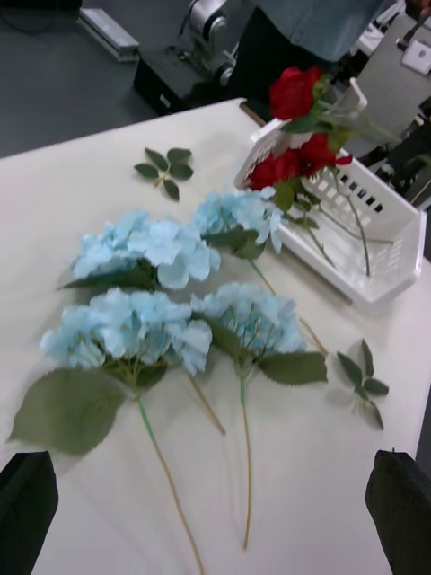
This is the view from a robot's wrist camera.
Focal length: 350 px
> How far apart, point to point, are the point at x=156, y=359 and the point at x=50, y=128? I need it in metres.
1.65 m
> How long would a straight line from the point at x=394, y=437 to the point at x=76, y=31 be? I need it in metres.
2.70 m
> From the camera, how far is the point at x=100, y=75? I need it in metres.
2.04 m
